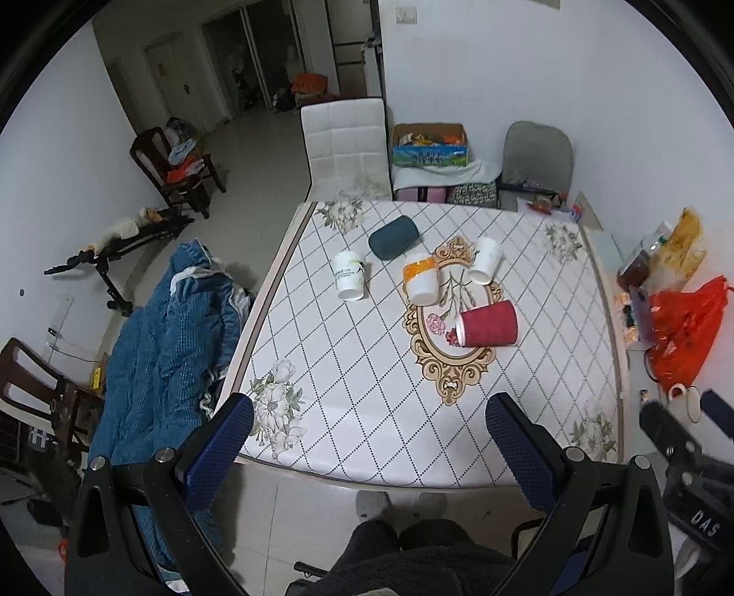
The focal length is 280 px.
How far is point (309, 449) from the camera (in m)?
0.443
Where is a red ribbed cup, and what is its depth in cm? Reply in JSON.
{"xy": [489, 323], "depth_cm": 45.5}
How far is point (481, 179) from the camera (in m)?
1.115
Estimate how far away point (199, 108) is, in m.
2.734
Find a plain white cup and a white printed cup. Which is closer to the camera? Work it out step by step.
Plain white cup: at (486, 260), depth ≈ 53.3 cm
White printed cup: at (349, 275), depth ≈ 58.7 cm
Compare the depths: 53.3 < 58.7
Closer to the camera: plain white cup
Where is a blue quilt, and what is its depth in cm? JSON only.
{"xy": [161, 349], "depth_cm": 88.6}
